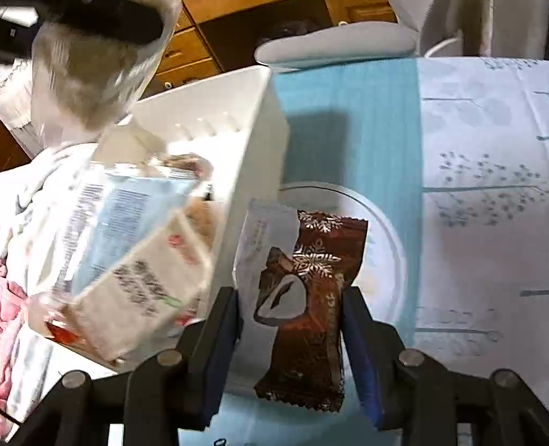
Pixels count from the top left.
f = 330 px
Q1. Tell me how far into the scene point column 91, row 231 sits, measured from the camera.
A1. 240 millimetres.

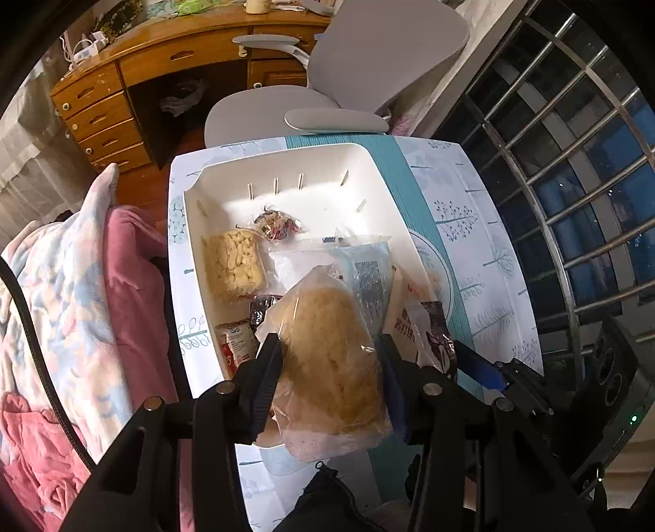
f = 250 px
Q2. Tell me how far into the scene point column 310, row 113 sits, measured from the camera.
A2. 386 millimetres.

